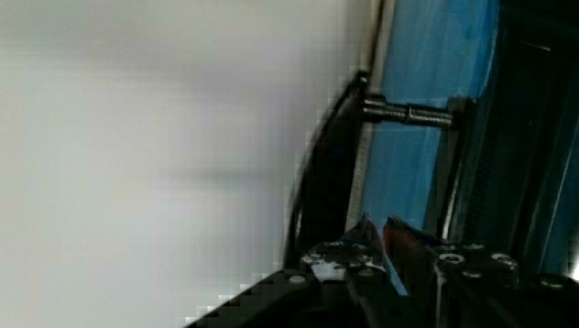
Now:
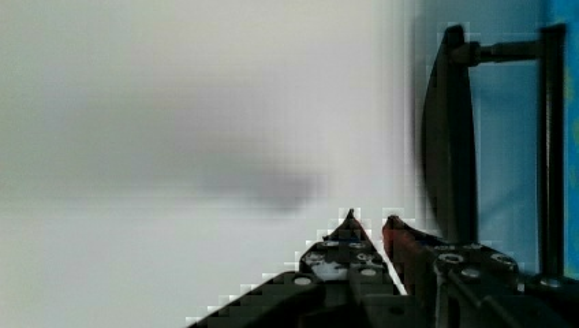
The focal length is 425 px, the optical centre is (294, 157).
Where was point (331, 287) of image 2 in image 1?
on the gripper
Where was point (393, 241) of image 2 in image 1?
on the gripper
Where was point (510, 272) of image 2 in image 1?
on the gripper
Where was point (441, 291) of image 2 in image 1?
on the gripper
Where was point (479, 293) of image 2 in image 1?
on the gripper
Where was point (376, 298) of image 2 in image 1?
on the gripper
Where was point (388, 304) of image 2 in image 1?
on the gripper
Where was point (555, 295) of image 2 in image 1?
on the gripper
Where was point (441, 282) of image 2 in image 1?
on the gripper
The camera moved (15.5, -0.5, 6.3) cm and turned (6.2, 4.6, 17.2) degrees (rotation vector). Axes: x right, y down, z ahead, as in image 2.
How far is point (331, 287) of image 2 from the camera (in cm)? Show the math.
Same point in image 1: it moves with the camera, so can't triangulate
Depth ~ 11.2 cm
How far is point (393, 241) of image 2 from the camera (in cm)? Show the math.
Same point in image 1: it moves with the camera, so can't triangulate
Depth ~ 15.4 cm
